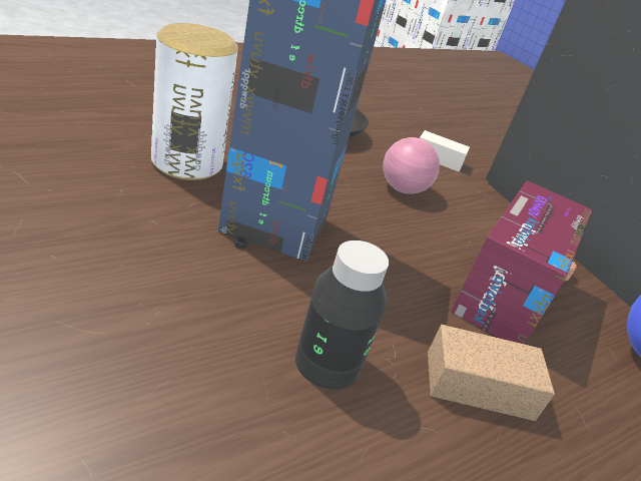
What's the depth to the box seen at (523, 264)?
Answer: 39.0 centimeters
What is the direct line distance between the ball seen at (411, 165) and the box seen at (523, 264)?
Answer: 18.2 centimeters
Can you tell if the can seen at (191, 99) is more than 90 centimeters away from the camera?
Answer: nope
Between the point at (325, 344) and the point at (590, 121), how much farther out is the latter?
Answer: 18.6 centimeters
